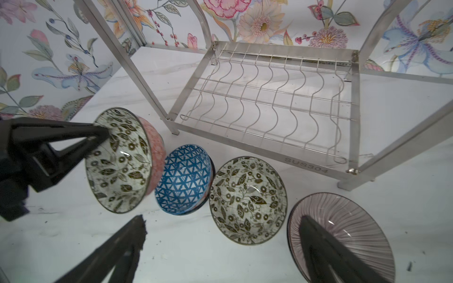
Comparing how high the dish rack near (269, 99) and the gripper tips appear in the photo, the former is higher.
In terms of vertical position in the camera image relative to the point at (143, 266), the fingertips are further up.
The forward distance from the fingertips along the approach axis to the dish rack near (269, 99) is 0.341 m.
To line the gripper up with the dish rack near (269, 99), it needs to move 0.132 m right.
